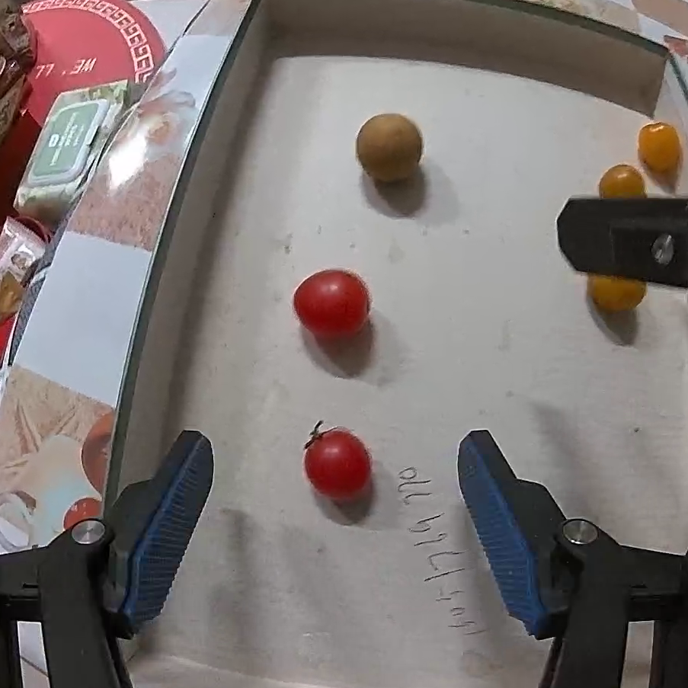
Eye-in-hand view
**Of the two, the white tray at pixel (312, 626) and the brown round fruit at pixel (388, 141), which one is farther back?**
the brown round fruit

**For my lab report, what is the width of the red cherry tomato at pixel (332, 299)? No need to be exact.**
1 in

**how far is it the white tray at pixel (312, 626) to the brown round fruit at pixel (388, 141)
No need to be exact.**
7 in

